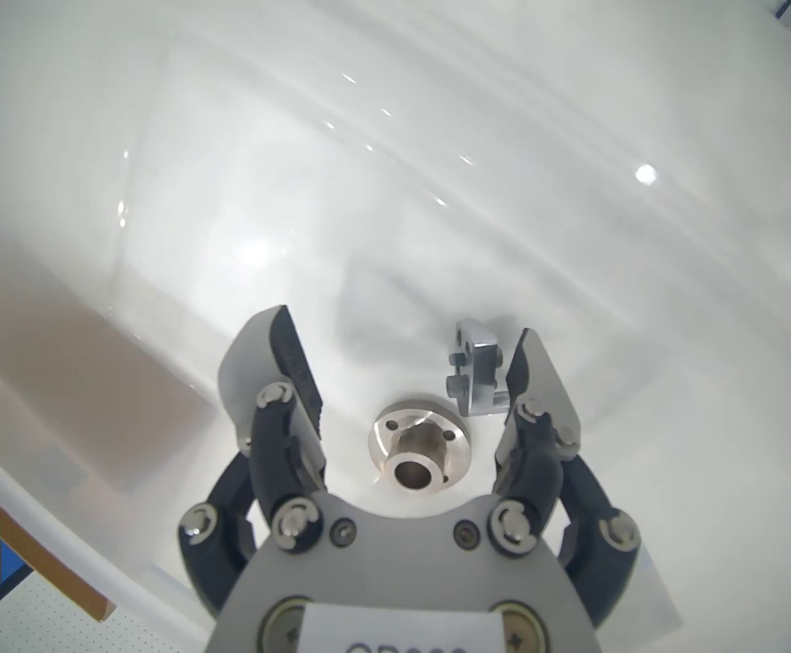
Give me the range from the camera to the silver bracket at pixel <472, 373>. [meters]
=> Roughly 0.117 meters
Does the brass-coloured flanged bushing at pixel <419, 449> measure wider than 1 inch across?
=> Yes
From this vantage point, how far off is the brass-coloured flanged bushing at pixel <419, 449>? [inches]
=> Roughly 5.7 inches
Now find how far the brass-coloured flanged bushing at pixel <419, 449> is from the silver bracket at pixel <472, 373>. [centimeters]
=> Roughly 5.3 centimeters
